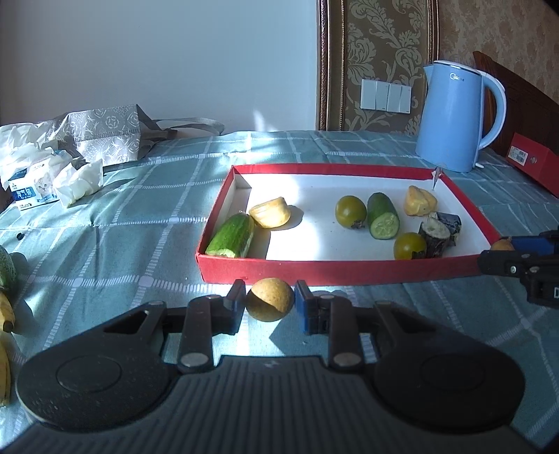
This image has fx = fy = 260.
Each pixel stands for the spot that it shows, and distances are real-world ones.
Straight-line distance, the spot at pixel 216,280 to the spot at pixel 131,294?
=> Straight line: 7.7 centimeters.
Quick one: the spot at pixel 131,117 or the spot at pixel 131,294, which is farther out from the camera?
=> The spot at pixel 131,117 is farther.
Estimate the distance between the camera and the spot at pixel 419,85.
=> 63.3 centimeters.
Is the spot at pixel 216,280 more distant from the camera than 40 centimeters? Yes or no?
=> no
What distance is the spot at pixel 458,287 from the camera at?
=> Around 20.0 centimeters.
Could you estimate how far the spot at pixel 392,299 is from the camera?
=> About 19.8 centimeters.
